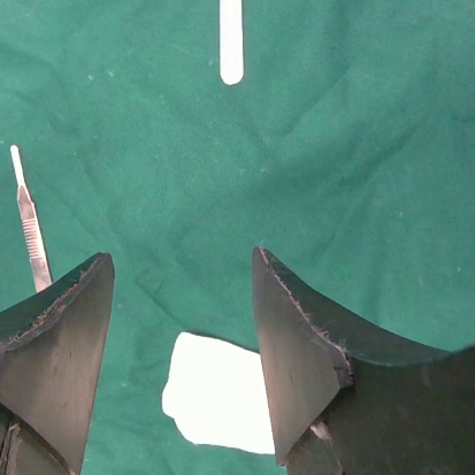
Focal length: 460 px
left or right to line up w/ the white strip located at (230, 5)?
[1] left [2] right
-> 2
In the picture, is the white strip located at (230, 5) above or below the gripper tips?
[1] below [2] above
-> 2
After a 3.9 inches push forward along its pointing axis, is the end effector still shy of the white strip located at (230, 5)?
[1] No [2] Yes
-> 2
